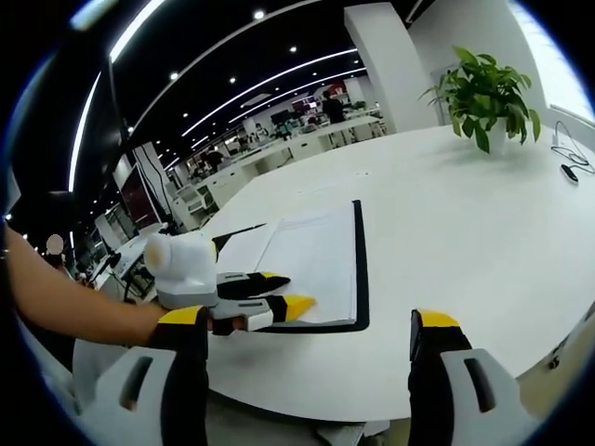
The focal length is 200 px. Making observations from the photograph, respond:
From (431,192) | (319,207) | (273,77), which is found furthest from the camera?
(273,77)

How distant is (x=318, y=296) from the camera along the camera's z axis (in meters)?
0.248

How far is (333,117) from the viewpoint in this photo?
13.119ft

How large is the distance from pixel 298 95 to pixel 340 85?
1.478 m

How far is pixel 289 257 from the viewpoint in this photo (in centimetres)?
35.0

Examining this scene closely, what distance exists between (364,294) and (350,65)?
23.623 ft

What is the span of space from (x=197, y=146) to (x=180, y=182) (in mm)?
1264

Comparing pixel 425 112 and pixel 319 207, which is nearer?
pixel 319 207

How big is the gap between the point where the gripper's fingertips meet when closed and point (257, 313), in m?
0.089

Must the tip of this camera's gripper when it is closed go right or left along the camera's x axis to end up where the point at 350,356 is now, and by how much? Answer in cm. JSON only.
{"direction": "right", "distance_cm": 4.5}

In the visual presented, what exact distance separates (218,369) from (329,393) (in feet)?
0.522

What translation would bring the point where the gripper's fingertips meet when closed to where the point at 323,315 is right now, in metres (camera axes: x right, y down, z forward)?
(0.019, 0.045, 0.095)

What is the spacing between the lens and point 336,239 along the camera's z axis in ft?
1.129

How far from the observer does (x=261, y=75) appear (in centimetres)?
387.2

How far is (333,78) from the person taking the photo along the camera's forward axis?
5132 millimetres

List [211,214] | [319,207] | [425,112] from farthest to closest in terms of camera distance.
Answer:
[211,214] > [425,112] > [319,207]

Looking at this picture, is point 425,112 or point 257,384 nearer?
point 257,384

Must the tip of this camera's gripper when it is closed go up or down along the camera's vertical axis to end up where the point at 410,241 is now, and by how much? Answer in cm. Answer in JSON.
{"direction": "up", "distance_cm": 4.0}

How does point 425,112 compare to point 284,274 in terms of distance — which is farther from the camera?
point 425,112

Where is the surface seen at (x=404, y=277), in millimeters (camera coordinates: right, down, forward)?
(131, 66, 230)

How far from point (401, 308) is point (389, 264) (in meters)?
0.078

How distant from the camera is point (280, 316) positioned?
20.7cm

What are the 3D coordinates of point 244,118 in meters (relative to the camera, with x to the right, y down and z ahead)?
(-1.914, -3.479, 5.361)

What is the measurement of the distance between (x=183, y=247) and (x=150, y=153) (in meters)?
5.379

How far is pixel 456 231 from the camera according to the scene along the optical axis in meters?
0.246

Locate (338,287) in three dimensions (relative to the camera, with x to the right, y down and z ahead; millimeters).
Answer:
(45, 79, 249)

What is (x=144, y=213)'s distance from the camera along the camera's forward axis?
0.560m
